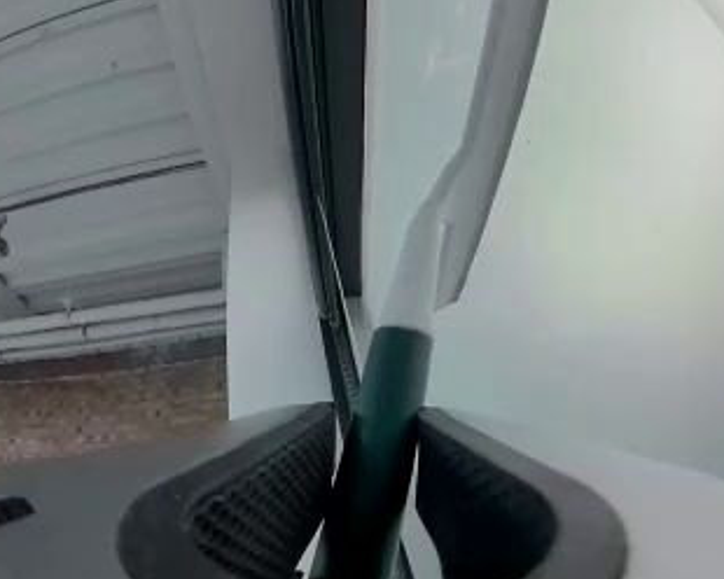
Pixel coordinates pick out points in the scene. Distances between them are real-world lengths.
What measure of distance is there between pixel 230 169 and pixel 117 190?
75.6 cm

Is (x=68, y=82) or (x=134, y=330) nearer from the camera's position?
(x=68, y=82)

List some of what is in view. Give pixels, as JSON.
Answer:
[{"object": "blade", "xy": [500, 29]}]

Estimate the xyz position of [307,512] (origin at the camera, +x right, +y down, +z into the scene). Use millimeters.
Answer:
(-15, 62, 90)

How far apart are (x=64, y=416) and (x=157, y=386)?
2.152ft

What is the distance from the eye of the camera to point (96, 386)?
1.867m

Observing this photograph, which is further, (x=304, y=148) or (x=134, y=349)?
(x=134, y=349)

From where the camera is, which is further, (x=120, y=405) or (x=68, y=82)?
(x=120, y=405)

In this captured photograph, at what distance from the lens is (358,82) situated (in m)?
0.420

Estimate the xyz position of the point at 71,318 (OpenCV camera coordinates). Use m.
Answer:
(-1.631, 0.211, 1.685)

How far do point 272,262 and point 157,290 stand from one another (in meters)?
1.382

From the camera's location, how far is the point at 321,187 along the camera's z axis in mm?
501

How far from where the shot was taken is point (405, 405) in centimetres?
10.0

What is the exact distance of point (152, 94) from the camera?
3.911 ft

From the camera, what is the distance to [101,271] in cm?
190.7

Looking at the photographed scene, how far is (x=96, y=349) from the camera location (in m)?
1.914

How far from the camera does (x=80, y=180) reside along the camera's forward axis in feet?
4.619

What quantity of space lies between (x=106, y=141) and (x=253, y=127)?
768 millimetres
